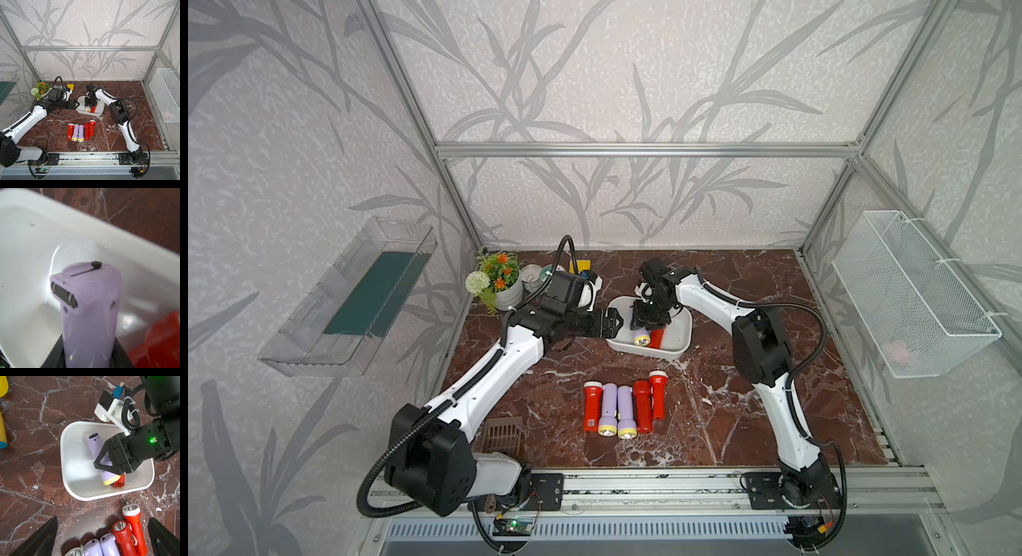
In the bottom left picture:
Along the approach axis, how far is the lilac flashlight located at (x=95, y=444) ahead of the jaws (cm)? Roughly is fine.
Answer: 17 cm
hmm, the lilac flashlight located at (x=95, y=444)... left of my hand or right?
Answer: left
